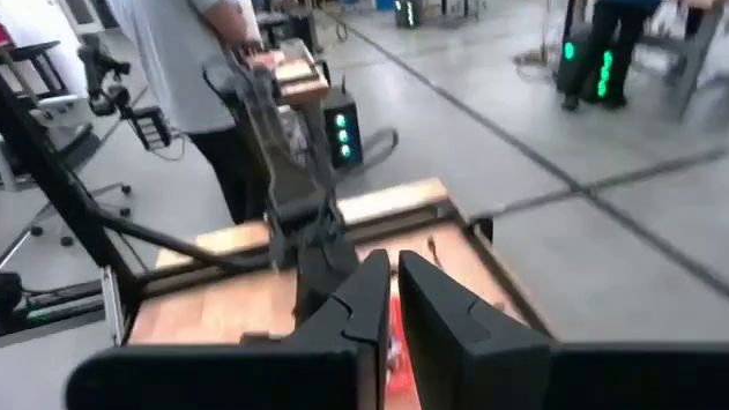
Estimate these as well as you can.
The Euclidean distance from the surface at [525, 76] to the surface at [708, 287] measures 110 in.
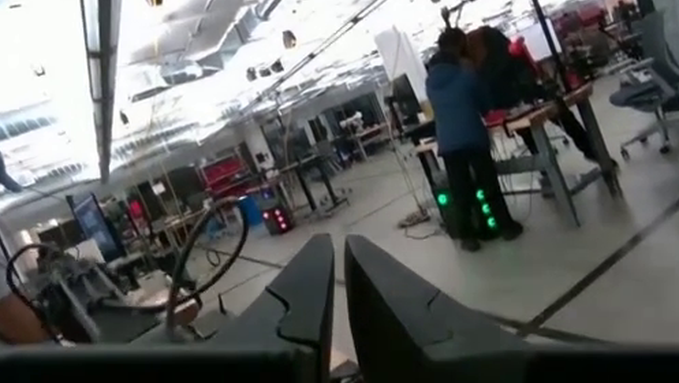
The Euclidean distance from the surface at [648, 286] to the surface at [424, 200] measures 114 in.
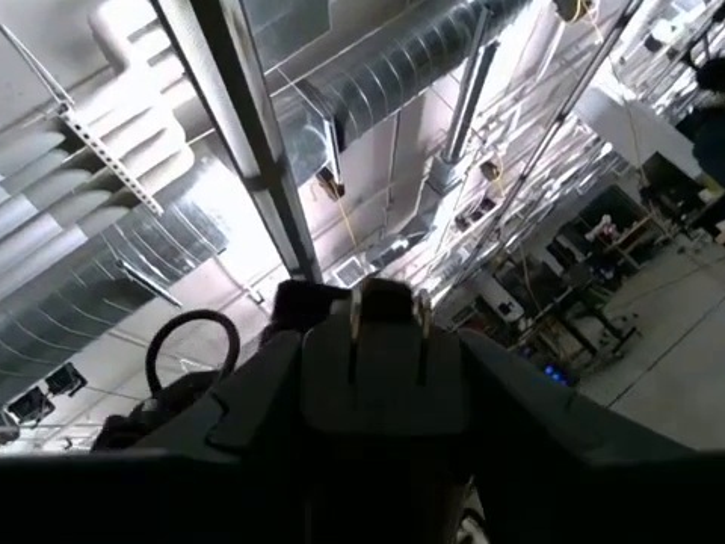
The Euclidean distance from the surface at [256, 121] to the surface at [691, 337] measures 176 in.
